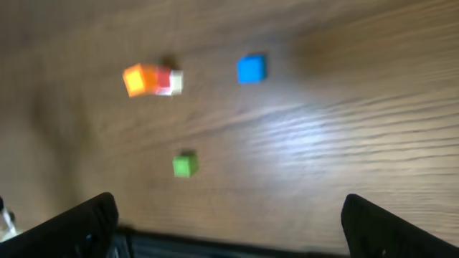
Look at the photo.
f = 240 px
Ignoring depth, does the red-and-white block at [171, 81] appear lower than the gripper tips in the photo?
No.
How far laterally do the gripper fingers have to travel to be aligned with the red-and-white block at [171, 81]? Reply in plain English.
From here, 8.2cm left.
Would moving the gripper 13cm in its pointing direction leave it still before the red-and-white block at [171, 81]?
yes
